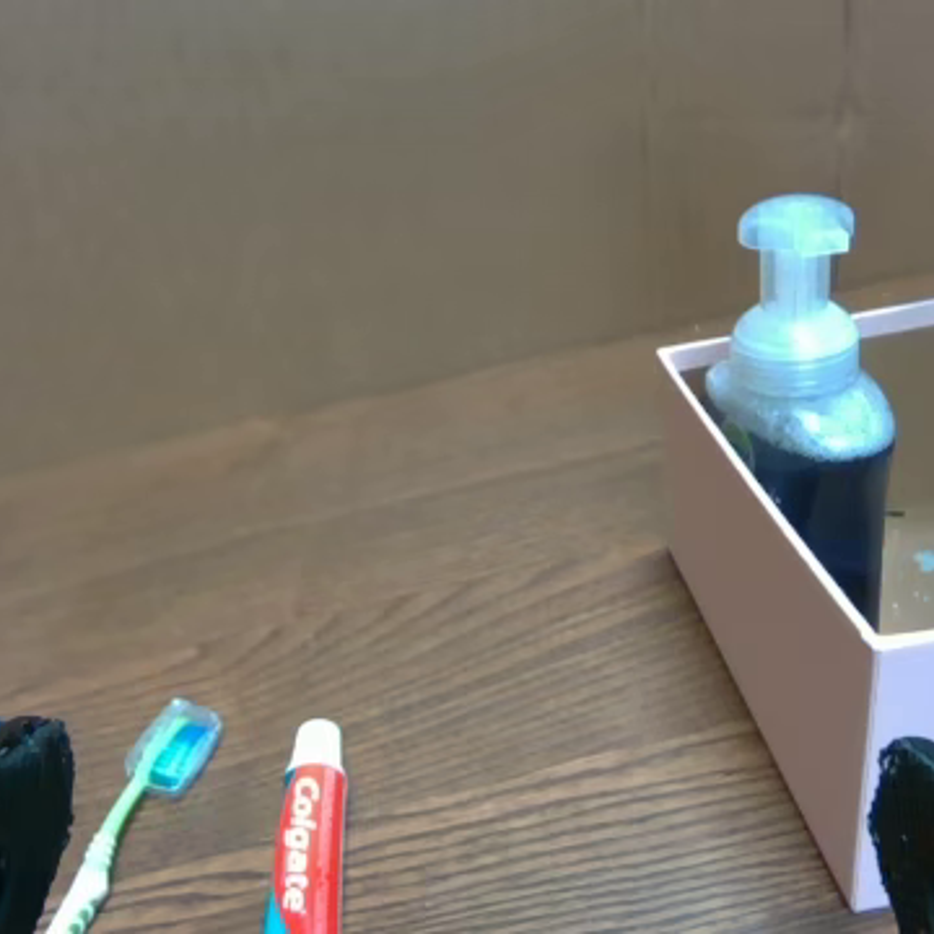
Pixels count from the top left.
Input: Tell me whether the jaws would still fall short of the blue bottle once pushed 10cm along their axis. Yes or no?
Output: Yes
Input: how much distance between gripper fingers and the red Colgate toothpaste tube
Answer in a sentence.
Output: The red Colgate toothpaste tube lies roughly 20.8cm from the fingertips.
Input: need to line the fingers up with the blue bottle, which way, left or right? Answer in a sentence.
Output: From the hand's current position, the blue bottle is to the right.
